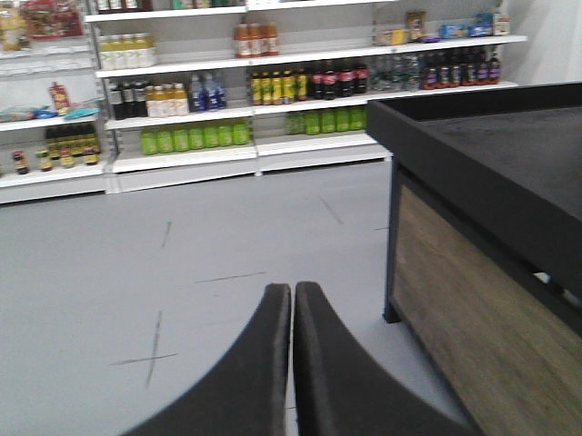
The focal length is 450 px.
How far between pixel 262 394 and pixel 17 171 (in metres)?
3.192

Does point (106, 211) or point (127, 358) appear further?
point (106, 211)

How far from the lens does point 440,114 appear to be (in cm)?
132.5

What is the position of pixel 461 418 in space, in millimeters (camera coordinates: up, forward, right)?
(-555, 1177, 451)

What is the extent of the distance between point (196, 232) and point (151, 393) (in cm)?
102.7

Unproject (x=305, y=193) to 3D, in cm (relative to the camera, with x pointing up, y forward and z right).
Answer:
(6.4, 264.2, 10.0)

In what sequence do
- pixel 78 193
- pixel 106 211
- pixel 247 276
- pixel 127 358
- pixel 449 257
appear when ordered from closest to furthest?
pixel 449 257
pixel 127 358
pixel 247 276
pixel 106 211
pixel 78 193

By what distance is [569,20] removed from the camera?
9.062ft

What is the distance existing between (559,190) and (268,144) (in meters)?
2.359

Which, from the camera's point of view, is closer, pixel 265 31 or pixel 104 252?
pixel 104 252

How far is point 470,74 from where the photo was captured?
3.052 m

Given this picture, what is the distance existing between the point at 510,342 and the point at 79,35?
2904 mm

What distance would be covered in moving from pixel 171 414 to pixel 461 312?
108.2 cm

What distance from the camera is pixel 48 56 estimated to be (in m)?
2.842

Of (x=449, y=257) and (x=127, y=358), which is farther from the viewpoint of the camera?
(x=127, y=358)

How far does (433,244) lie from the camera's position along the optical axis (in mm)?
1142

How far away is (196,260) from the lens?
201.8cm

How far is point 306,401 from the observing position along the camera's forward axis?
0.084 meters

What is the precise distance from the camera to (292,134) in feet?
10.651

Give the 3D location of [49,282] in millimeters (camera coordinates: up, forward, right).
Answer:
(-330, 1918, -1004)

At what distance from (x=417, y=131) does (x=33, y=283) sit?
5.652 feet

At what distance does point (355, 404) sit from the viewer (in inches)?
2.59

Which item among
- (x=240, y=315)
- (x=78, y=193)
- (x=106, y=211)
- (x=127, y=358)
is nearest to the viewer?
(x=127, y=358)
